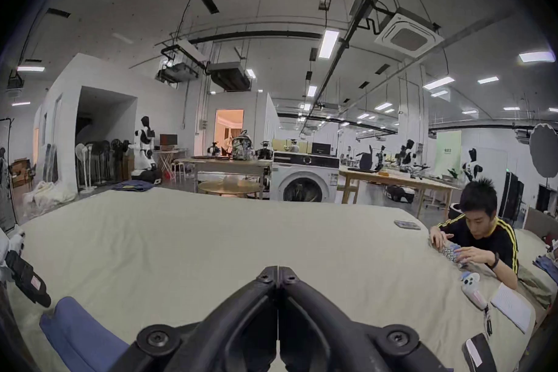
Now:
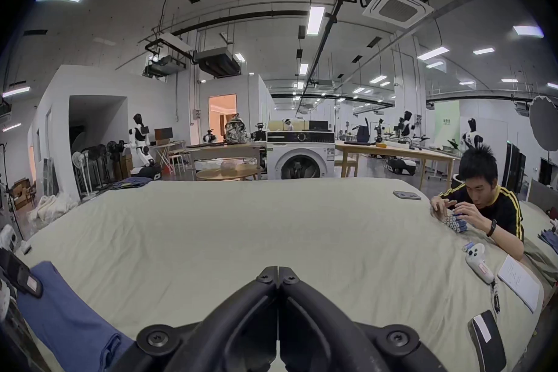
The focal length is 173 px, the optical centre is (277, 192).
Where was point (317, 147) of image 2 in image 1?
[321, 172]
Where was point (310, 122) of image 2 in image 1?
[313, 144]
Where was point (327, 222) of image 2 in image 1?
[332, 247]
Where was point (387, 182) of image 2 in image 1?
[389, 211]
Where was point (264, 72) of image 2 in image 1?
[273, 90]
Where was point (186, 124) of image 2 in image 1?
[191, 134]
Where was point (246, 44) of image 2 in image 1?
[259, 61]
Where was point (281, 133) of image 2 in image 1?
[287, 154]
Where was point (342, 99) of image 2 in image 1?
[346, 124]
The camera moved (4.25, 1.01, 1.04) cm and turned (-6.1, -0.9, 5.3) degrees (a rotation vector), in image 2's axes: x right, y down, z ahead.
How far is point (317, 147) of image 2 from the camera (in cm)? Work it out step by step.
Match in image 1: (321, 172)
Lens distortion: small
Corrected for the turn = (321, 172) rotated by (6.1, 0.9, -5.3) degrees = (322, 149)
Shift in x = 322 - 317 = 5 px, too small to triangulate
Depth ~ 142.5 cm
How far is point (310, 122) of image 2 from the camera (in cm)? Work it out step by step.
Match in image 1: (313, 144)
Lens distortion: small
Corrected for the turn = (313, 144) rotated by (6.1, 0.9, -5.3) degrees = (312, 120)
Shift in x = 312 - 310 = 2 px, too small to triangulate
Depth ~ 765.1 cm
